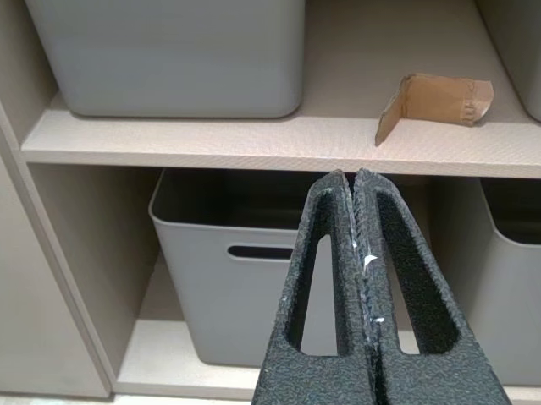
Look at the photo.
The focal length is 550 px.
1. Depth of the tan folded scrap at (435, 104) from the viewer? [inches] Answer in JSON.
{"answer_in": 20.3}
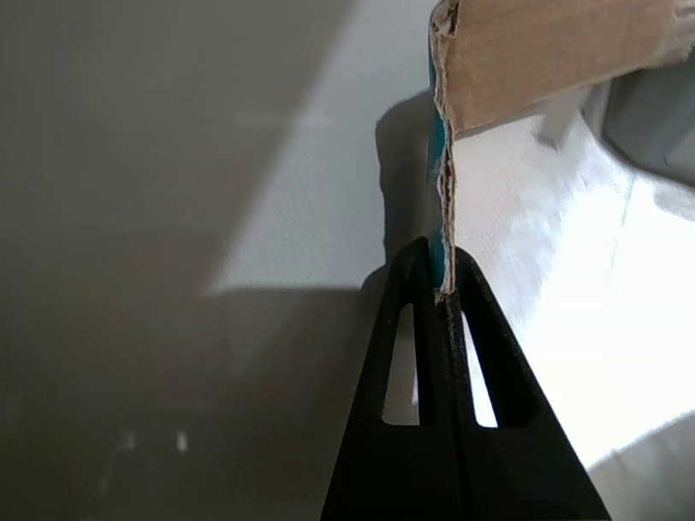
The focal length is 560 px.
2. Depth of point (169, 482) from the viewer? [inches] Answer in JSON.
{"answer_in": 6.7}
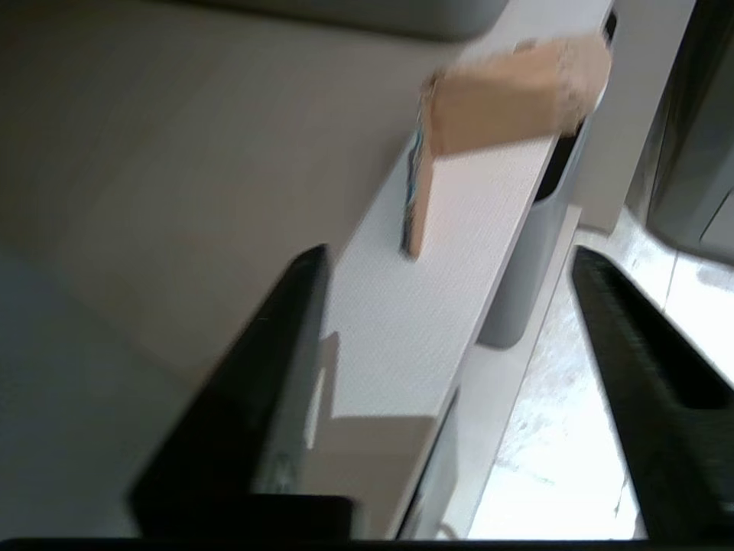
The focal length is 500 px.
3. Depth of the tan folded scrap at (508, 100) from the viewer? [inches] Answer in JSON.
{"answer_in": 7.7}
